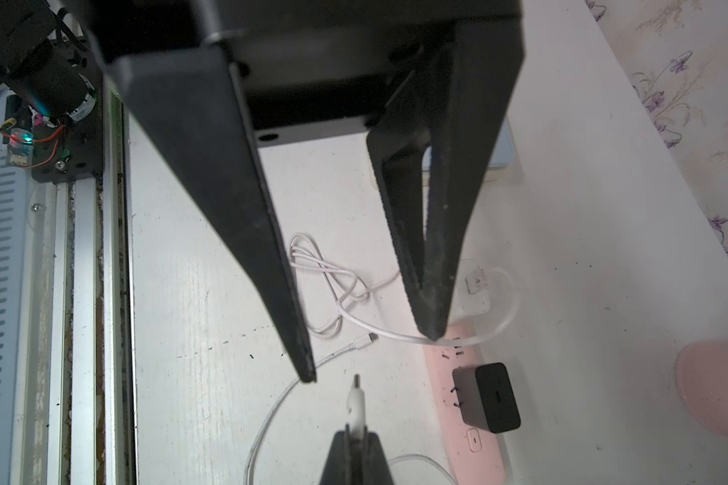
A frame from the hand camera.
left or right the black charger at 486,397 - Right.
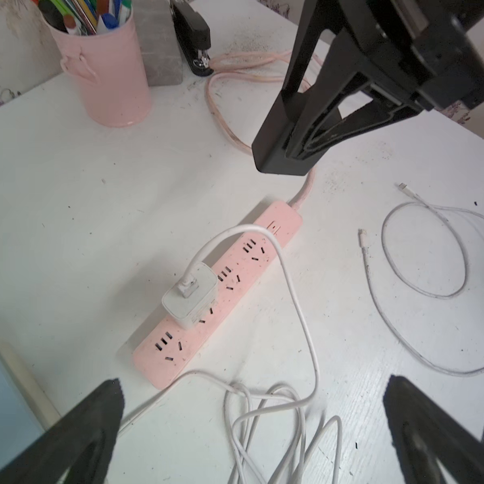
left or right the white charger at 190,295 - Left.
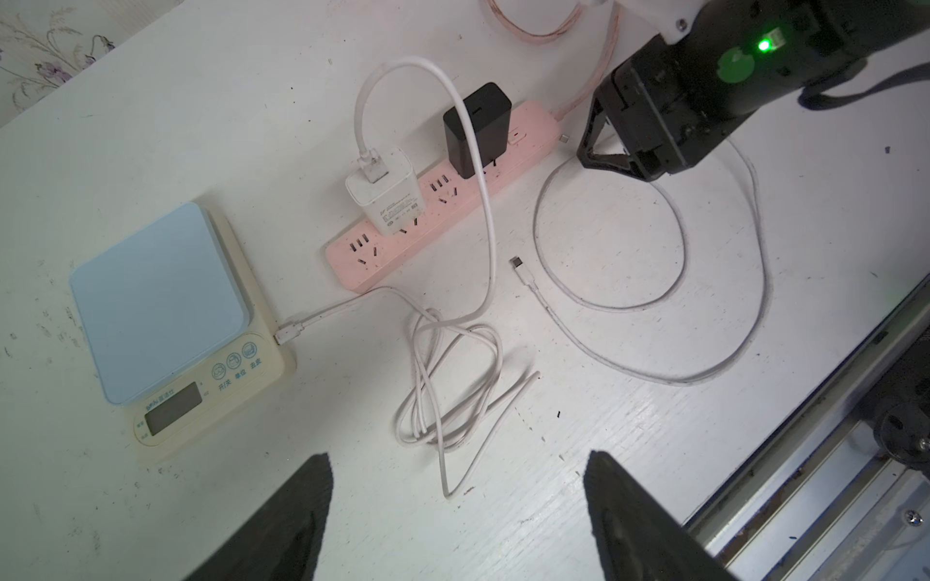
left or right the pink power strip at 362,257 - Left.
